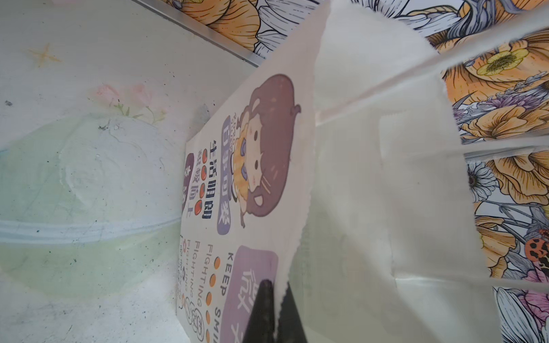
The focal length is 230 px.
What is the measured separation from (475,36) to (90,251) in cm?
60.1

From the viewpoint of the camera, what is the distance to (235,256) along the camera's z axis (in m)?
0.139

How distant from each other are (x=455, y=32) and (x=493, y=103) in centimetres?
25.5

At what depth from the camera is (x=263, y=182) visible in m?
0.121

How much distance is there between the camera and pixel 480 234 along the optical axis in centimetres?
66.5

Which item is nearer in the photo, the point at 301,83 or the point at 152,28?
the point at 301,83

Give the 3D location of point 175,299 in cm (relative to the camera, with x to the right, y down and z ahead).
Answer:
(-12.2, 14.6, 28.6)

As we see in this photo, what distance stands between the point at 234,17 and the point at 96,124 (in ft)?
0.849

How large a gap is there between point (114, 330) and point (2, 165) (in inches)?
7.62

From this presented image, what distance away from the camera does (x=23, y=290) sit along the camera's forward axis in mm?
222

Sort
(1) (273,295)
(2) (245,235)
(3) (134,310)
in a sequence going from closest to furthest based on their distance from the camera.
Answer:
(1) (273,295)
(2) (245,235)
(3) (134,310)

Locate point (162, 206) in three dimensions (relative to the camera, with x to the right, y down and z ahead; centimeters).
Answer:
(-14.4, 4.2, 29.6)

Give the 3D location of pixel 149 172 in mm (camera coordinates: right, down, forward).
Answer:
(-160, 1, 295)

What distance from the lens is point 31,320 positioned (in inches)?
8.72

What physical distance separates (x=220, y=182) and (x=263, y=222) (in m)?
0.079

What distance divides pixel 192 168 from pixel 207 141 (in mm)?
51

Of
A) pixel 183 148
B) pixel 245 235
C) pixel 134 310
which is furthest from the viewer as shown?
pixel 183 148

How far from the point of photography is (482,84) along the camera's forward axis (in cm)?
45.1

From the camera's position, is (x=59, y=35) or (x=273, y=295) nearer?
(x=273, y=295)

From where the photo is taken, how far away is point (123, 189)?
0.908ft

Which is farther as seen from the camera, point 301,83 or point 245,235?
point 245,235

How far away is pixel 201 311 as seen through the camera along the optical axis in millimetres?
180

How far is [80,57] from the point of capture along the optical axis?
0.275 m
